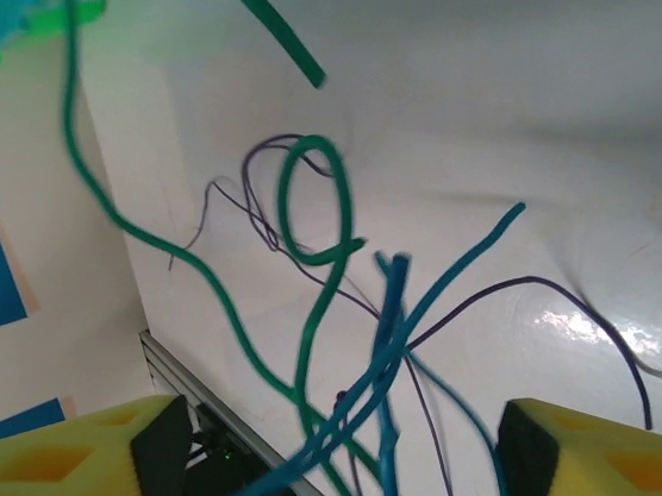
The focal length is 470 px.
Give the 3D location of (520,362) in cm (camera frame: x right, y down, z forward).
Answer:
(6.9, 4.2, 16.8)

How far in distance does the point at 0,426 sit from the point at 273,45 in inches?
25.00

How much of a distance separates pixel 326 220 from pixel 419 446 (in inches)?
4.83

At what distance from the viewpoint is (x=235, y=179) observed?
30.5 cm

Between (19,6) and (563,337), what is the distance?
220mm

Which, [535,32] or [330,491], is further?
[330,491]

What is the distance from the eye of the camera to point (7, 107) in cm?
54.8

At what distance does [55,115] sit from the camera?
22.72 inches

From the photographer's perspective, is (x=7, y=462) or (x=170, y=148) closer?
(x=7, y=462)

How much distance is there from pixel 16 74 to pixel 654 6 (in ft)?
2.099

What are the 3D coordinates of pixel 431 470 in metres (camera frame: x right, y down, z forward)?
(0.050, 0.111, 0.230)

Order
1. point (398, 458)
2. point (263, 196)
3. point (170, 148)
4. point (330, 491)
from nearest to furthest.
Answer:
point (398, 458) → point (263, 196) → point (330, 491) → point (170, 148)

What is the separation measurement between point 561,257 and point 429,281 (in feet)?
0.193

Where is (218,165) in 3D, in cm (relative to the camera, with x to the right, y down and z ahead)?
(-7.6, -5.6, 31.9)

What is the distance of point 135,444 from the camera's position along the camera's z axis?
0.070 meters

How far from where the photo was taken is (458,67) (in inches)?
6.06

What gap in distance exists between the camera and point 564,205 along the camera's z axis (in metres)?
0.139

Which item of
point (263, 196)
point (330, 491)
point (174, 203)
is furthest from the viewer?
point (174, 203)

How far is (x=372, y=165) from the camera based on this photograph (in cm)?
20.0

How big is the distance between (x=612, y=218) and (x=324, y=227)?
0.456 feet

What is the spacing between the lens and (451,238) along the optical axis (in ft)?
0.581

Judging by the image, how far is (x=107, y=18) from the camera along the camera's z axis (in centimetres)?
40.8

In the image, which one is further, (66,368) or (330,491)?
(66,368)
